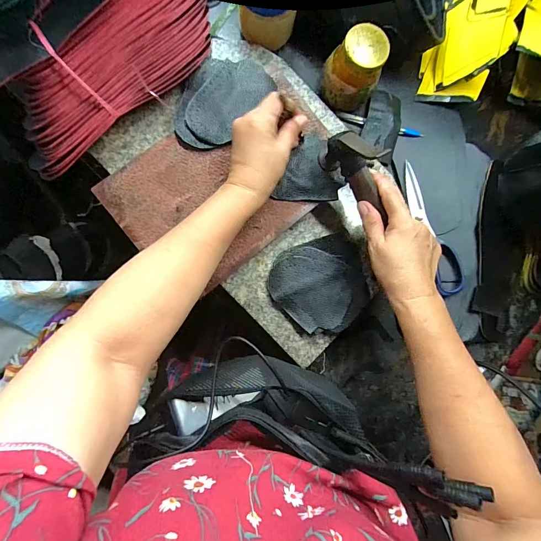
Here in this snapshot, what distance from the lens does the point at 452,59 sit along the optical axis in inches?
17.81

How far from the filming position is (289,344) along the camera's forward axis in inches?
16.56

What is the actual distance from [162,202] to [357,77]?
0.924 ft

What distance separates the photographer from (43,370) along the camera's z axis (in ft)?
0.739

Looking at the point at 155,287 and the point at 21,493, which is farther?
the point at 155,287

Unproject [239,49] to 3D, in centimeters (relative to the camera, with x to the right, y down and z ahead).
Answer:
(-4.2, -29.7, 44.3)

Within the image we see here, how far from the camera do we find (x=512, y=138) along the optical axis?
1.650ft

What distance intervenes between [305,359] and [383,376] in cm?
11.9

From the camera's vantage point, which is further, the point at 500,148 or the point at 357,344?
the point at 500,148

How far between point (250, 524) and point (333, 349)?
257 mm

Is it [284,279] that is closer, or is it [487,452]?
[487,452]

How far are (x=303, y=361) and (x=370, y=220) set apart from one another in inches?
7.62

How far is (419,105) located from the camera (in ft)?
1.561

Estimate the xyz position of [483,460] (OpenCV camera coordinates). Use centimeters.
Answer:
(18.5, 16.5, 28.6)

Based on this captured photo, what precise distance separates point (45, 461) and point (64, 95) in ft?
1.209

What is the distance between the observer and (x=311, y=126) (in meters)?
0.421

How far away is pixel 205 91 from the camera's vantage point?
406mm

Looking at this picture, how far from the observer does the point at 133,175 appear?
39.1 cm

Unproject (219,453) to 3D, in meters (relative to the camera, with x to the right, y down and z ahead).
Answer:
(-0.041, 0.146, 0.262)

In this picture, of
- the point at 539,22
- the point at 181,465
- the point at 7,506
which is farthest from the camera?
the point at 539,22

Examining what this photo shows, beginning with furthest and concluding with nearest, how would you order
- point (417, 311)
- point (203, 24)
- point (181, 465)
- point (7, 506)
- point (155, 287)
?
point (203, 24) > point (417, 311) > point (155, 287) > point (181, 465) > point (7, 506)

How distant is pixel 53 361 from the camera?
0.232 meters

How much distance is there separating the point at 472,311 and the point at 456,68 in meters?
0.331
